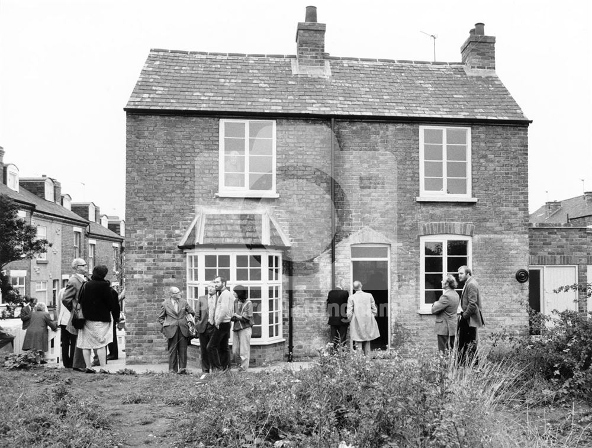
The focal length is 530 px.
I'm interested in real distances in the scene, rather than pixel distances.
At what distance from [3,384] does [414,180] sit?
997 cm

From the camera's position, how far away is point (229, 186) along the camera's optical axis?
13.2 m

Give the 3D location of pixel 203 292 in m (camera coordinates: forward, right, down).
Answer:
(12.21, -2.10, 1.56)

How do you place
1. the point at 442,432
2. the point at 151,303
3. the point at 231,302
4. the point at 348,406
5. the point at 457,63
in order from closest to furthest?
the point at 442,432
the point at 348,406
the point at 231,302
the point at 151,303
the point at 457,63

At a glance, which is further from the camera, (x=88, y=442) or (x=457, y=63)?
(x=457, y=63)

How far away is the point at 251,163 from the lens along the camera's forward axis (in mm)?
13328

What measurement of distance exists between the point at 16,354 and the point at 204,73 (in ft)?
27.1

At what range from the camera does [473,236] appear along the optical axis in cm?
1364

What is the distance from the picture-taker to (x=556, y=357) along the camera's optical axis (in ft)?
24.8

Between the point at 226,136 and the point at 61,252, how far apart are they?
2598 centimetres

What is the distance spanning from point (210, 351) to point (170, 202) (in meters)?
4.19

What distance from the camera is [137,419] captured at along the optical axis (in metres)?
6.45

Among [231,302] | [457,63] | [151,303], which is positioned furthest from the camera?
[457,63]

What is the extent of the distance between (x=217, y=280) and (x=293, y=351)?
354cm

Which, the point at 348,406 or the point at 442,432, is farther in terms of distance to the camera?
the point at 348,406

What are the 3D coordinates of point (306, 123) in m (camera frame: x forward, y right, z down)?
(13.44, 0.28, -2.53)

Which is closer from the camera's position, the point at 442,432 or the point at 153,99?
the point at 442,432

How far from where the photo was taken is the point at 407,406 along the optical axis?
5.12m

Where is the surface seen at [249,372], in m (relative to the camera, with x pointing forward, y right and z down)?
(9.13, -0.79, 2.54)

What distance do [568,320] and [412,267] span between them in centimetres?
553

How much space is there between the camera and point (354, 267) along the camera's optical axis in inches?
531

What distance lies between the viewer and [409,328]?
1327 cm

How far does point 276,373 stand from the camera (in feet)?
25.6
